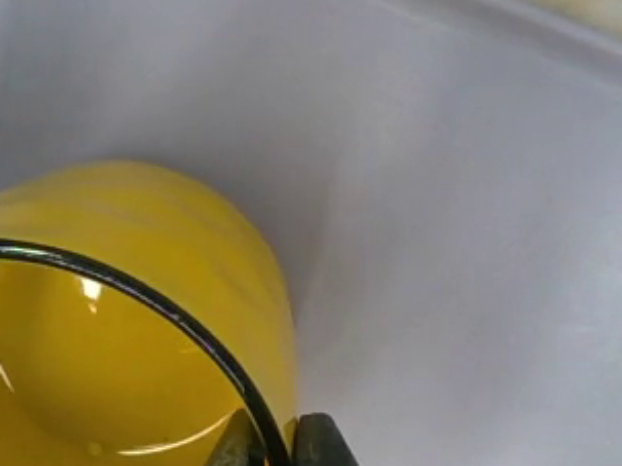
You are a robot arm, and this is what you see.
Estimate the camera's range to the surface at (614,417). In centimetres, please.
19.7 centimetres
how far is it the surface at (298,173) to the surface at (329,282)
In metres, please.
0.028 metres
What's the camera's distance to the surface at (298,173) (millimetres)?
201 millimetres
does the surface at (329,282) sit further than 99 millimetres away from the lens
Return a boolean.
true
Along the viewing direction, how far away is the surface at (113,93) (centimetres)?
20.5 centimetres
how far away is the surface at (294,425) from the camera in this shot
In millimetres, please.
141 millimetres
